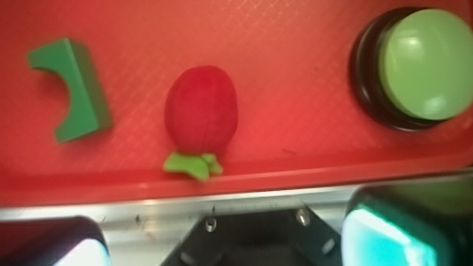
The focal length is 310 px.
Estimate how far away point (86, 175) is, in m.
0.21
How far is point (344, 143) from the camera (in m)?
0.22
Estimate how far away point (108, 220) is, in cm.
20.8
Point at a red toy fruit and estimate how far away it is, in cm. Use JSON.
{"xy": [202, 100], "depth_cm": 17.8}
